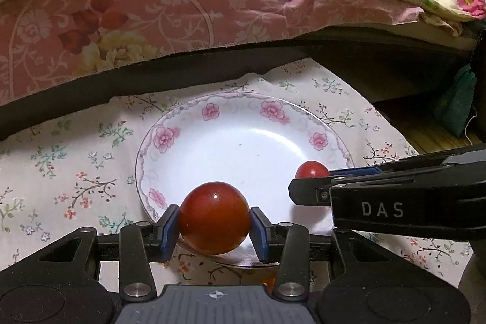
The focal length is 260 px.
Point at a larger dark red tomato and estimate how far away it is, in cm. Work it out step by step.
Position in the image: (214, 223)
Edge pixels: (212, 181), (216, 255)
Size in pixels = sqrt((216 - 212)^2 + (255 - 181)^2) = 74 px
Physical size: about 3.9 cm
Depth = focal length * physical size / size in pixels = 260 * 3.9 / 74 = 13.7 cm
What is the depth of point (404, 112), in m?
0.778
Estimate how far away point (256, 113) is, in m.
0.273
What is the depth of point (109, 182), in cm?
22.6
